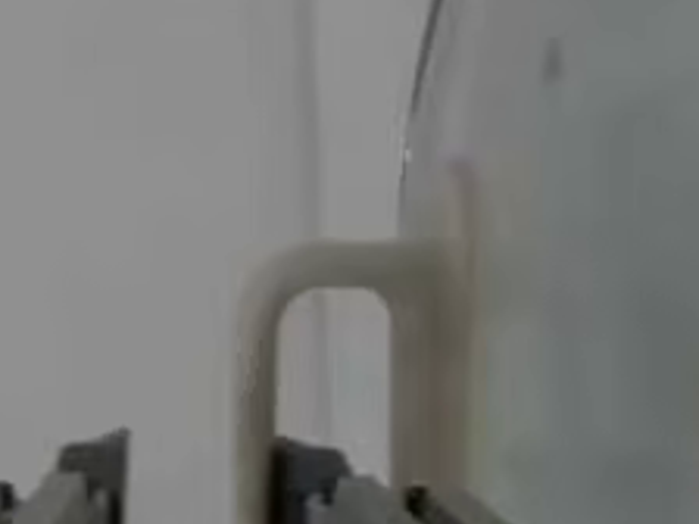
Is the gap between the camera and the surface at (251, 201) smaller than 1m?
Answer:
Yes
Is the camera closer to the surface at (298, 1) than to the surface at (376, 23)?
Answer:
No
What distance separates the surface at (376, 23) from the surface at (298, 1)?
Answer:
Roughly 0.115m
Where along the depth axis is the surface at (635, 85), counting from the camera?
Answer:
Roughly 0.237m
Compare the depth of the surface at (547, 60) and the surface at (198, 447); which is closer to the camera?
Answer:
The surface at (547, 60)
How far from the surface at (251, 201) is the surface at (635, 85)?
Answer:
Roughly 0.313m
how far apart the surface at (39, 375) and the surface at (547, 60)
Answer:
Roughly 0.327m
Does the surface at (39, 375) sit beyond the 0.7m mark from the camera?
Answer:
No
